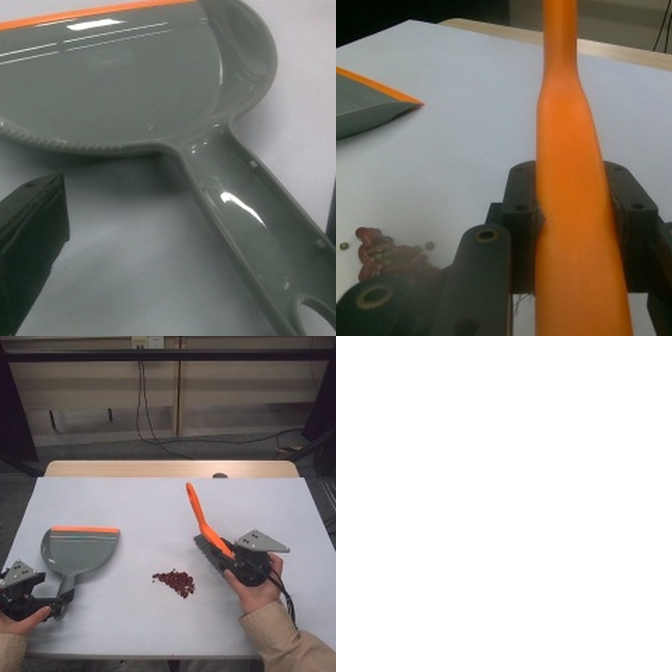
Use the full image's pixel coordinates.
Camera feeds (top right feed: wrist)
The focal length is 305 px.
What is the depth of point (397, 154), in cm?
25.9
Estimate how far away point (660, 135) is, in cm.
26.2
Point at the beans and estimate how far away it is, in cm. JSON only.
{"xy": [385, 252], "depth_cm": 18.2}
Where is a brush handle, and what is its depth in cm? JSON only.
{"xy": [567, 140], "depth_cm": 9.5}
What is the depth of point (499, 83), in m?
0.347
